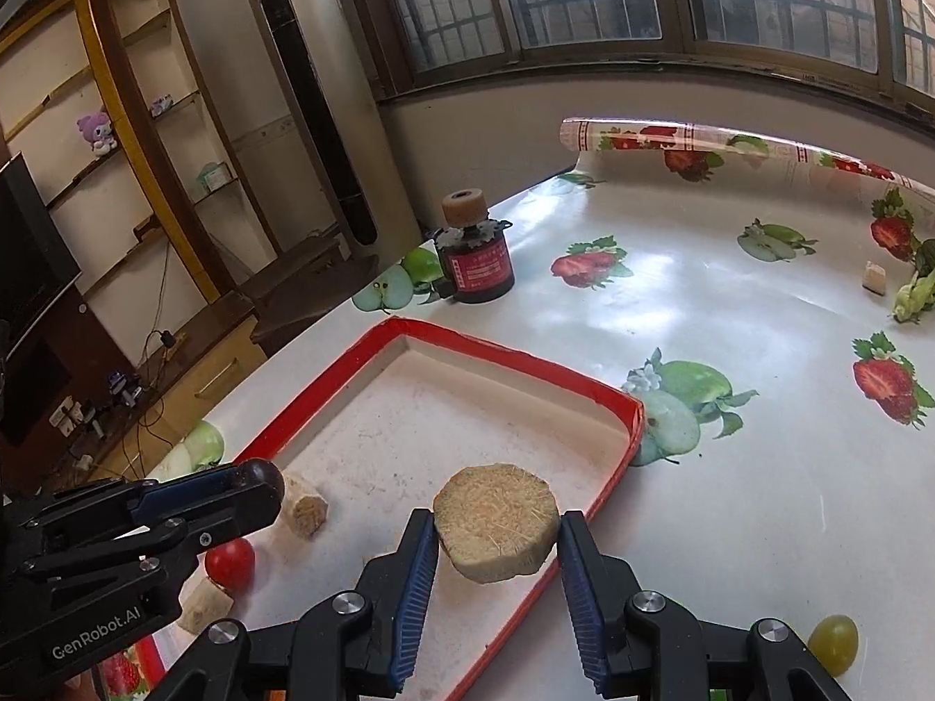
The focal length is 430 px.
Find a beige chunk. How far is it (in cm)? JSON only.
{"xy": [497, 517], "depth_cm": 11.1}
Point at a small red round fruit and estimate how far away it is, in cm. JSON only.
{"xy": [230, 565], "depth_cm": 20.3}
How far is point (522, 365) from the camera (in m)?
0.26
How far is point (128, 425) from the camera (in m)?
1.23
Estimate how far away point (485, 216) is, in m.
0.31
